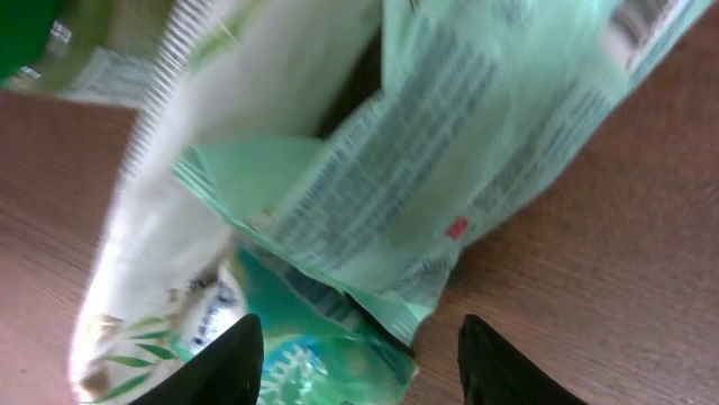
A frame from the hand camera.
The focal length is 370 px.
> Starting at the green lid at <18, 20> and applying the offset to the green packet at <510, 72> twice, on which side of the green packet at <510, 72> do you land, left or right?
Right
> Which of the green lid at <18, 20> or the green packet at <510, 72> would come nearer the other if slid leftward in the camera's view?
The green packet
